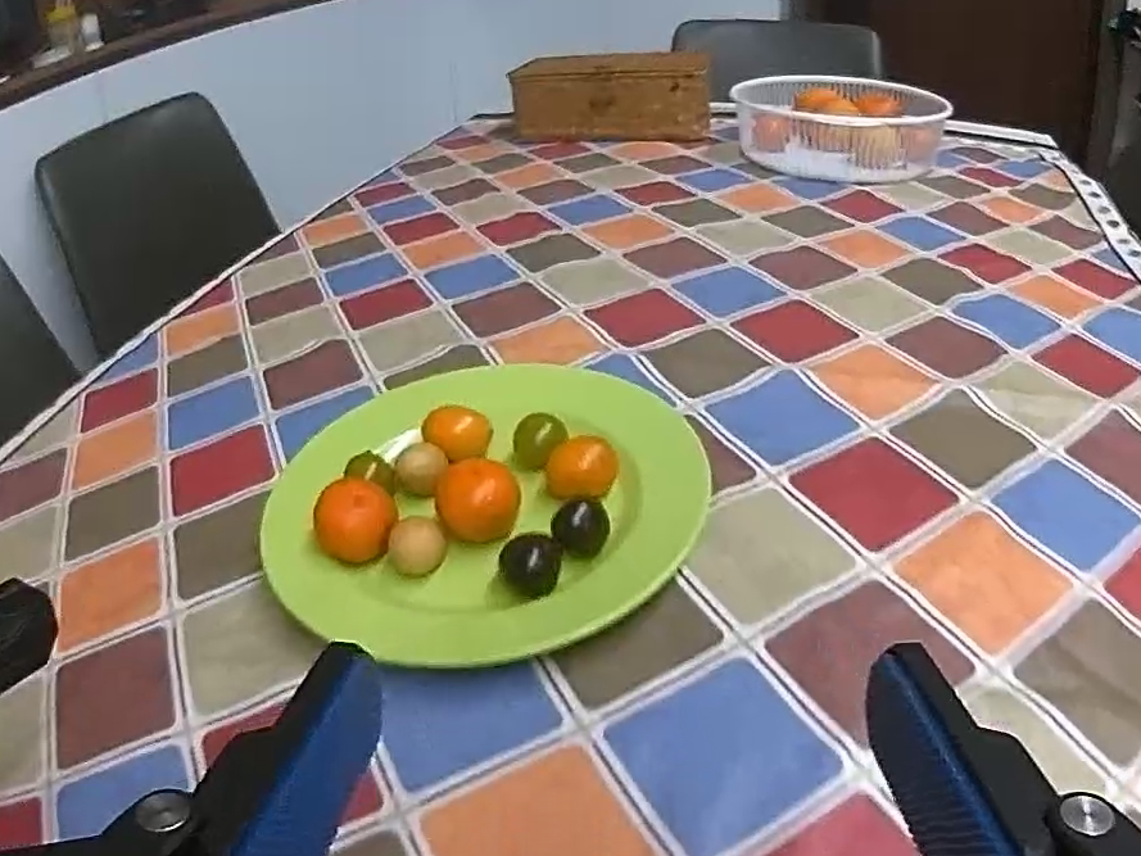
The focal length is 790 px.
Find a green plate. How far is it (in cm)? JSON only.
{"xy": [458, 617], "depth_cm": 31.1}
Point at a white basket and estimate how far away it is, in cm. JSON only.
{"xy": [801, 143], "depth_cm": 77.1}
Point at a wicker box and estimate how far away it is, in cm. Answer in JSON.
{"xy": [587, 96], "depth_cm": 92.5}
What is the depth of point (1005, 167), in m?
0.83
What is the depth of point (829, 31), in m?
1.17
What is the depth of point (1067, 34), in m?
1.84
